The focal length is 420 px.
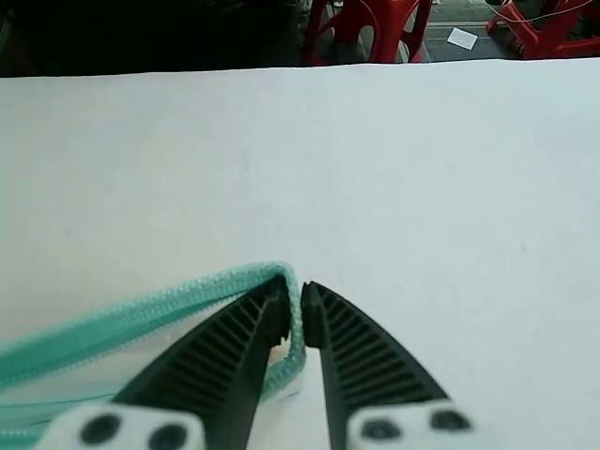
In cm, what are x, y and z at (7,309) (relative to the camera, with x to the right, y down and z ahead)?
(-20.2, 5.7, 28.3)

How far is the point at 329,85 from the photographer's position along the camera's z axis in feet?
1.204

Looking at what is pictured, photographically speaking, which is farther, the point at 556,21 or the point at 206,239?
the point at 556,21

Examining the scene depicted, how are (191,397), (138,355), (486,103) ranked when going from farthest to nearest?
1. (486,103)
2. (138,355)
3. (191,397)

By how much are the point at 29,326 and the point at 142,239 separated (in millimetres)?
90

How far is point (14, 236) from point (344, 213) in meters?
0.239

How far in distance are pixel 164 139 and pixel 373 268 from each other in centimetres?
19.3

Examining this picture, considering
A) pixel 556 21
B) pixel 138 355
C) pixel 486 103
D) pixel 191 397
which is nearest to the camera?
pixel 191 397

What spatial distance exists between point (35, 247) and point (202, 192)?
0.397 feet

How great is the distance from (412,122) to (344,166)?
74 millimetres

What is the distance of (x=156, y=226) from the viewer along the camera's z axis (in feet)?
1.021

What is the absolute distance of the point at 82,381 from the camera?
0.256m

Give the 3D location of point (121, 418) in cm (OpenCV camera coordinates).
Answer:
(-3.4, 3.5, 7.7)

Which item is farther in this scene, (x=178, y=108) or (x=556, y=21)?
(x=556, y=21)

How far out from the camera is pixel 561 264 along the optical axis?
1.070 ft

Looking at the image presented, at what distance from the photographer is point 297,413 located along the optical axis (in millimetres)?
276

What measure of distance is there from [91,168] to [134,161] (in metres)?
0.032

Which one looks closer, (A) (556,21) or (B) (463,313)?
(B) (463,313)

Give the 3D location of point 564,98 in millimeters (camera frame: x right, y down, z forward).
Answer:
(231, -114, 384)

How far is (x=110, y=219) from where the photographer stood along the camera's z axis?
310mm

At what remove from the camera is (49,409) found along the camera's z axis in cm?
23.5

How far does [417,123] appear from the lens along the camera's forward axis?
14.18 inches

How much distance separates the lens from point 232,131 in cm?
34.3
